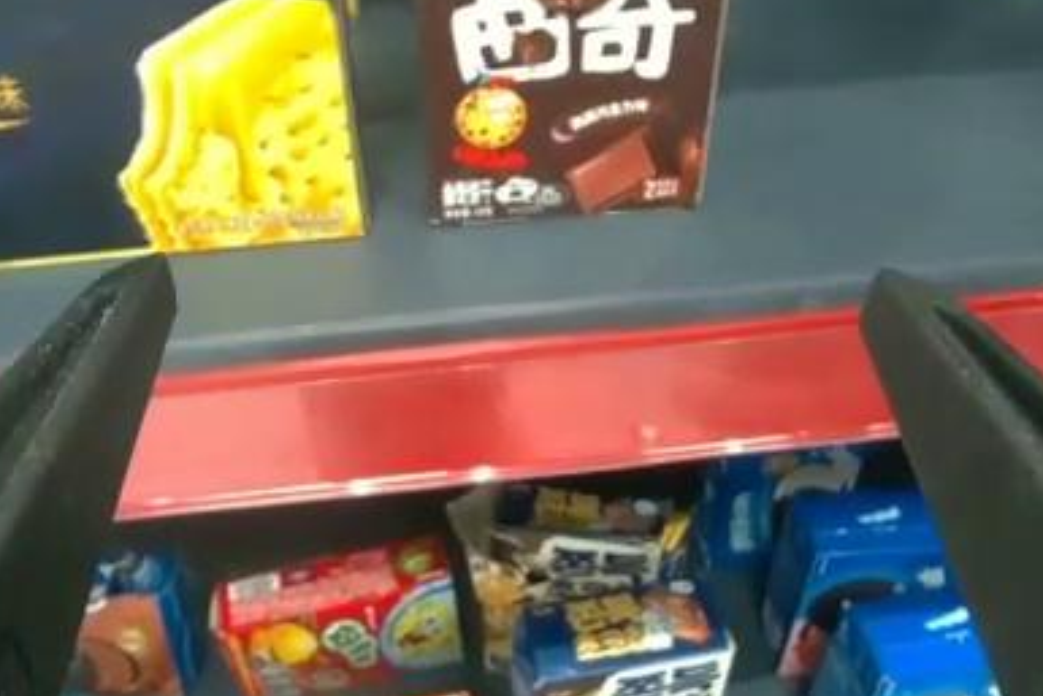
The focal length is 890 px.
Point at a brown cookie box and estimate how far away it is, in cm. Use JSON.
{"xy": [570, 23], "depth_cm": 25.2}
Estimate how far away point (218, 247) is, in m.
0.290
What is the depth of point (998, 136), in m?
0.331
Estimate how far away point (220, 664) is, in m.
0.625
